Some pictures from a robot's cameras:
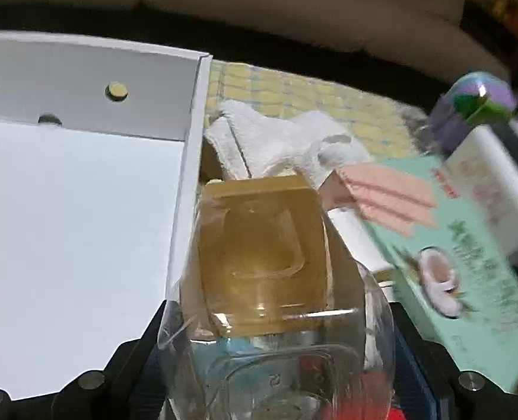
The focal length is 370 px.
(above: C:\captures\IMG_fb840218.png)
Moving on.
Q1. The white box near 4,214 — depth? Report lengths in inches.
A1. Somewhere near 10.0 in.

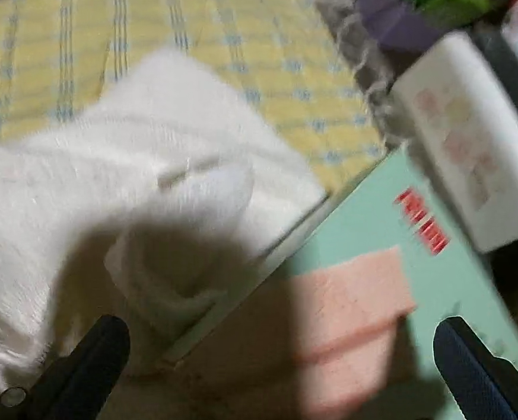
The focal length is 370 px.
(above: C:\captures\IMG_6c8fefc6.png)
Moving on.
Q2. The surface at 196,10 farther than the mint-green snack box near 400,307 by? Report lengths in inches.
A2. Depth difference is 5.8 in.

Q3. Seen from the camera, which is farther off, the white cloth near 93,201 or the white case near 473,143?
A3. The white case is more distant.

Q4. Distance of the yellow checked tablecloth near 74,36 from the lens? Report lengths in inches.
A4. Its depth is about 8.9 in.

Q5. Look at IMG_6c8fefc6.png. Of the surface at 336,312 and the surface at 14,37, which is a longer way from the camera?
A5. The more distant is the surface at 14,37.

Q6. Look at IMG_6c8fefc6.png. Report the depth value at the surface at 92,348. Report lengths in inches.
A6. About 3.4 in from the camera.

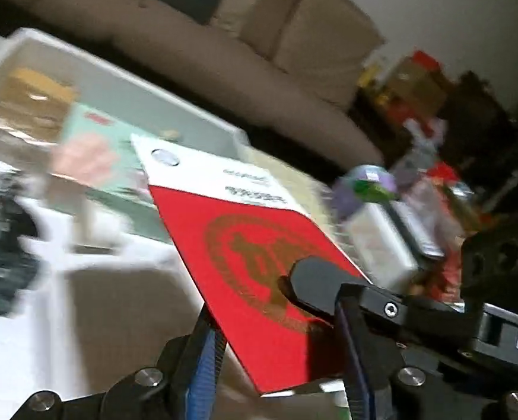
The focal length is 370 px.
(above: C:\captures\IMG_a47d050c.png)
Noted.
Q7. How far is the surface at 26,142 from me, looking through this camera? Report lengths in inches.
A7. That's 11.2 in.

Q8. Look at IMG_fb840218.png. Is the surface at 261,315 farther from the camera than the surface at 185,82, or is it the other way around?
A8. The surface at 185,82 is the more distant one.

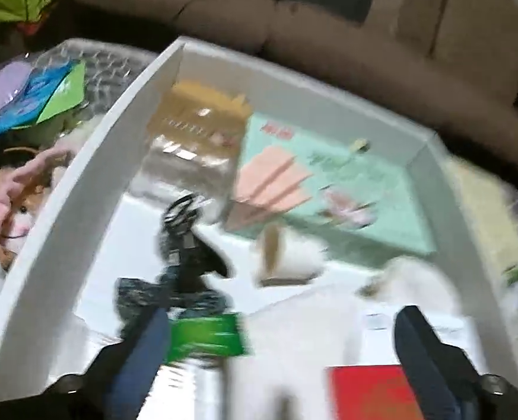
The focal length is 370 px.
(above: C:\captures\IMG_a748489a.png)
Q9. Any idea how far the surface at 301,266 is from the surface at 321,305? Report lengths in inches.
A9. Looks like 1.5 in.

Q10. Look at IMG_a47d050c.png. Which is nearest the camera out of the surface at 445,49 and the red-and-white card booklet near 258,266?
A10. The red-and-white card booklet near 258,266 is closer to the camera.

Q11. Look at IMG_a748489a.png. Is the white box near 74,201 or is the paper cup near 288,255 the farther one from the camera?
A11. Looks like the paper cup.

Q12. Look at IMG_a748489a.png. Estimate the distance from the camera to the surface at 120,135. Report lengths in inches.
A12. Estimated at 9.3 in.

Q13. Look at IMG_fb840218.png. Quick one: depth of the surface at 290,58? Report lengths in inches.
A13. 37.1 in.

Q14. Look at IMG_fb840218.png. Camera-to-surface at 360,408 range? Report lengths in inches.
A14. I'd estimate 3.4 in.

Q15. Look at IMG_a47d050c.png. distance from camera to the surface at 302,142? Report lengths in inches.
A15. Depth: 53.0 in.

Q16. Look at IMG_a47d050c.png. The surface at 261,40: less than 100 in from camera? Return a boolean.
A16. true

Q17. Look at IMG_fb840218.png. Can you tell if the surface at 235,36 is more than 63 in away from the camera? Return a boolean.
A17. false

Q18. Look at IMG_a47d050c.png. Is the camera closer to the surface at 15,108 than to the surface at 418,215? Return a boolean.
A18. true

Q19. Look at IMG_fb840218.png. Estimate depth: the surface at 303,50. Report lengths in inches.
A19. 36.7 in from the camera.

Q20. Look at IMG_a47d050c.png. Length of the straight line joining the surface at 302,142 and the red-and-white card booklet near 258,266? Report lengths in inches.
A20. Close to 49.5 in.

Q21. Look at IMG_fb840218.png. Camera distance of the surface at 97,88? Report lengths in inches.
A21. Roughly 12.0 in.

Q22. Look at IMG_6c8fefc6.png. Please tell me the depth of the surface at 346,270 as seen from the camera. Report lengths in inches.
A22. That's 4.9 in.

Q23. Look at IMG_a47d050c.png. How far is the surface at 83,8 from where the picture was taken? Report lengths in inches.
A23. Roughly 31.9 in from the viewpoint.

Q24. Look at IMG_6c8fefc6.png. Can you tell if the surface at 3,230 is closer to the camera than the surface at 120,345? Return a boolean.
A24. false

